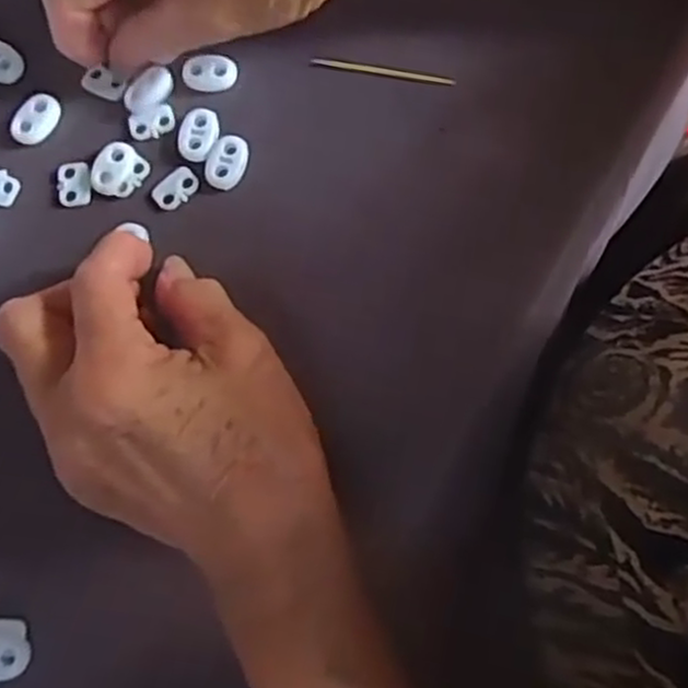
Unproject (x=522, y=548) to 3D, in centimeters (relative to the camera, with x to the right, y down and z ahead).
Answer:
(7.5, 8.5, 33.5)

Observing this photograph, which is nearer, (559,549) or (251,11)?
(251,11)

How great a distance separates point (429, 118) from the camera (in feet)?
1.05

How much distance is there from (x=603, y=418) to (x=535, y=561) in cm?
6.8

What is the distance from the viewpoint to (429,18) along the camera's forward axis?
31.6cm

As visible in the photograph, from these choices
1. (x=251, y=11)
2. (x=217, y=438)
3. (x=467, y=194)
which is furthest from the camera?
(x=467, y=194)

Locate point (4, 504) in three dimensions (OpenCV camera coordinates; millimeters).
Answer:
(-124, 58, 302)

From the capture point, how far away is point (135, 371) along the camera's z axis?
0.800 ft

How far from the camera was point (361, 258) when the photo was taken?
0.31 metres

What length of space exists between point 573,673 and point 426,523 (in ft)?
0.27

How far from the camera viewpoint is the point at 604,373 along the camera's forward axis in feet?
1.05

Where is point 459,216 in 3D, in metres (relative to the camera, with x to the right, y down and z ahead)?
(0.048, -0.053, 0.316)

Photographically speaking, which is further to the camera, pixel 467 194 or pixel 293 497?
pixel 467 194

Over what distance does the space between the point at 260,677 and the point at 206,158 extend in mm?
192

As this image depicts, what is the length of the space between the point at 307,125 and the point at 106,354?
0.442 ft

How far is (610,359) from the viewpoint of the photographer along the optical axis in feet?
1.05

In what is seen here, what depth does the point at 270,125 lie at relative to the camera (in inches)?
12.68

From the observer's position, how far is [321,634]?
0.25 meters

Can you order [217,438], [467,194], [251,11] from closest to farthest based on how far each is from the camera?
[217,438], [251,11], [467,194]

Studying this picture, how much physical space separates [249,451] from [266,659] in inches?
2.46

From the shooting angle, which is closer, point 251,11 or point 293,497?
point 293,497

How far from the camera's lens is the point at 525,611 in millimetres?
332
